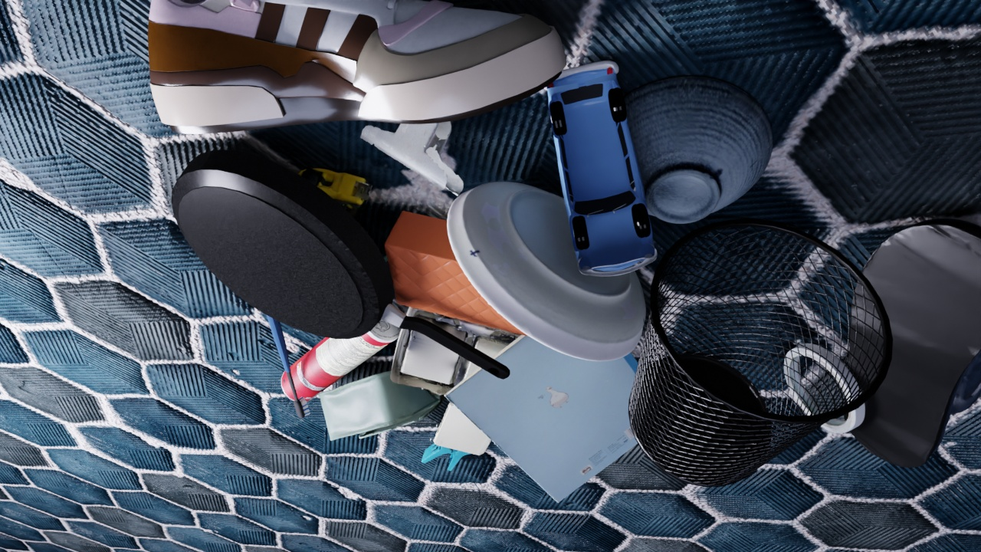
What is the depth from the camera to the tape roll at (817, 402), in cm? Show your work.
Edges: (796, 344), (853, 429)
Real size parallel to the image plane ≈ 10.1 cm
Apparent size = √((853 - 796)² + (429 - 344)²) = 102 px
Focal length ≈ 700 px
Distance = focal length × real size / apparent size = 700 × 10.1 / 102 = 69.3 cm
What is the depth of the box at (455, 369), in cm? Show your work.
Edges: (465, 332), (436, 445)
Real size parallel to the image plane ≈ 12.7 cm
Apparent size = √((465 - 436)² + (445 - 332)²) = 117 px
Distance = focal length × real size / apparent size = 700 × 12.7 / 117 = 76.0 cm
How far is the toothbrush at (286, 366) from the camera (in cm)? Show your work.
Edges: (270, 316), (304, 417)
Real size parallel to the image plane ≈ 12.5 cm
Apparent size = √((304 - 270)² + (417 - 316)²) = 107 px
Distance = focal length × real size / apparent size = 700 × 12.5 / 107 = 81.8 cm
